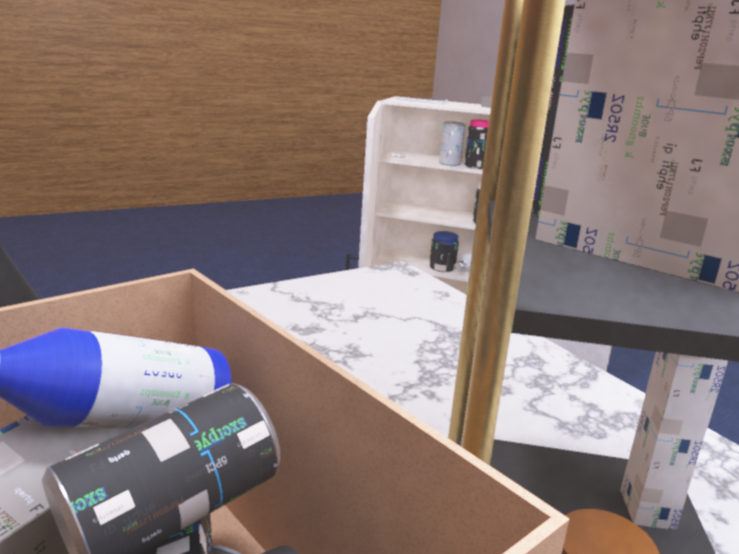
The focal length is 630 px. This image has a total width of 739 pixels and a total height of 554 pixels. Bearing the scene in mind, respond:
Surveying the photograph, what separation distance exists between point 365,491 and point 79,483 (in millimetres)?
171

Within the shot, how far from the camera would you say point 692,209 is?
41.0 cm

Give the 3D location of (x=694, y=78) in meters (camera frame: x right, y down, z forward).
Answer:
(0.201, -0.123, 0.391)

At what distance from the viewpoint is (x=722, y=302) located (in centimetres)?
38.9

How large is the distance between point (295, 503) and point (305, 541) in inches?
1.20

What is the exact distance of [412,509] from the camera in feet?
1.229

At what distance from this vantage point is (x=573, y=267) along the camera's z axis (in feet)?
1.412

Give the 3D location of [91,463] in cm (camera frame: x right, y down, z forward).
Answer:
(-15.0, 10.1, 33.9)

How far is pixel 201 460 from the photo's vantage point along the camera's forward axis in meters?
0.358

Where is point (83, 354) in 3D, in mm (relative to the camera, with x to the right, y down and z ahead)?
(-178, 48, 393)

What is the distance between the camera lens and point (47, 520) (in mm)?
370

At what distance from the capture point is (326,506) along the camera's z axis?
44.9cm

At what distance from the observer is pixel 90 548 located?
32.0 cm

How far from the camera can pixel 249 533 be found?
1.839 ft
